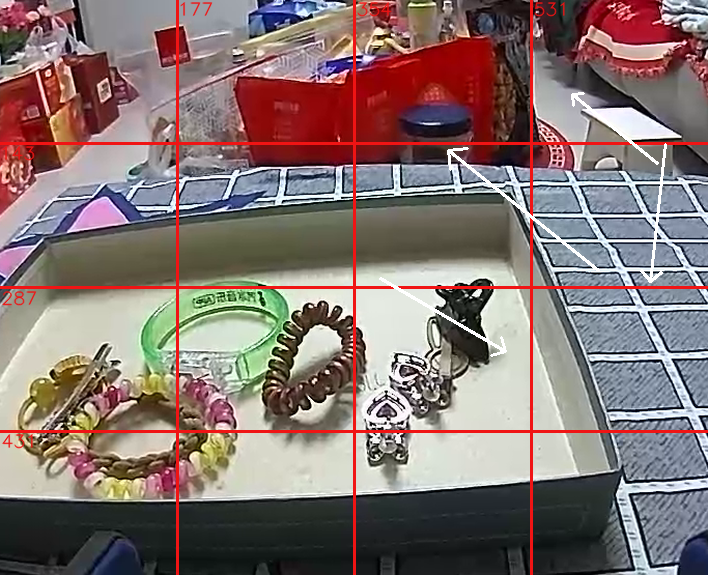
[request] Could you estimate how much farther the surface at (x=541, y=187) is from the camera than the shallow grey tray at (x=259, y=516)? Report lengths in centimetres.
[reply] about 25.1 centimetres
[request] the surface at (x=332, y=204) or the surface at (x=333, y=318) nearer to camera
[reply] the surface at (x=333, y=318)
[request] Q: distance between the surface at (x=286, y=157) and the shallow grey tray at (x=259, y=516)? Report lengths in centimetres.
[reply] about 67.3 centimetres
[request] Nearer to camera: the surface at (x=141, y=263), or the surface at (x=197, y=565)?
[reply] the surface at (x=197, y=565)
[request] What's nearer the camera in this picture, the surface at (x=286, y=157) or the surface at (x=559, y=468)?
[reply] the surface at (x=559, y=468)
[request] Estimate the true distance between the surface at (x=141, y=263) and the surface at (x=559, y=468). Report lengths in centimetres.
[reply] about 26.9 centimetres
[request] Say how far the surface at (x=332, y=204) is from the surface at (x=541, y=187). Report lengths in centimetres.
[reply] about 16.6 centimetres
